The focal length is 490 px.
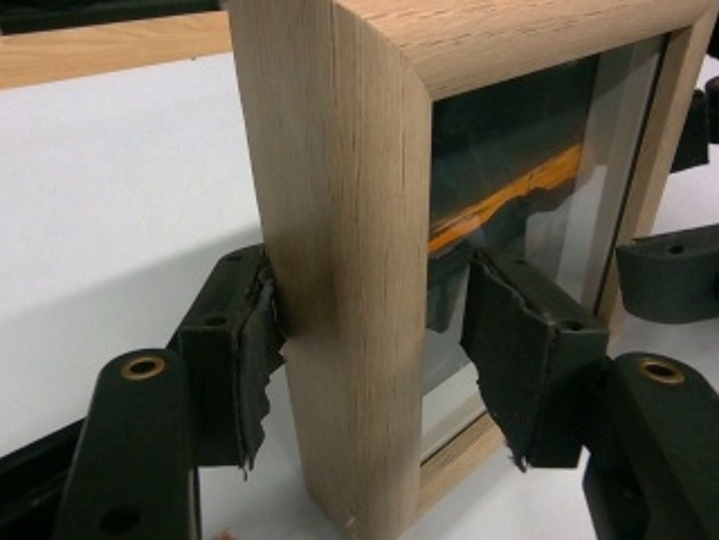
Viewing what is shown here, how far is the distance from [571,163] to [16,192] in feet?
0.649

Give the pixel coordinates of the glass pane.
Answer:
(533,192)

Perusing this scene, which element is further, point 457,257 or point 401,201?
point 457,257

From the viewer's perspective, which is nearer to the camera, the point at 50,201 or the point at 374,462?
the point at 374,462

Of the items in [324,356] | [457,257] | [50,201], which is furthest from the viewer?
[50,201]

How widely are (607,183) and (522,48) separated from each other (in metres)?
0.076

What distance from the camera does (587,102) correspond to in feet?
0.409

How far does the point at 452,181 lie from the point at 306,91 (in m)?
0.044

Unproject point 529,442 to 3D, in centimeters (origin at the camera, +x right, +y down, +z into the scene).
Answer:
(2.5, 2.5, 7.3)

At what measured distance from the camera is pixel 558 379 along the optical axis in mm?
69

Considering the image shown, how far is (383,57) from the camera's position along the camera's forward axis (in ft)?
0.202

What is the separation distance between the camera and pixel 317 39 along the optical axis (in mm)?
61

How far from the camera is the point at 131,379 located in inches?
2.46

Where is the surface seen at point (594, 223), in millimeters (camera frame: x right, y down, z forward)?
(68, -13, 147)

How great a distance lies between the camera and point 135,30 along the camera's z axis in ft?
1.047

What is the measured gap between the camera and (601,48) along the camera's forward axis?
9.3cm

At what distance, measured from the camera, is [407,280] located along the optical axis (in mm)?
76

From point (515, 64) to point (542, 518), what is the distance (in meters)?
0.127
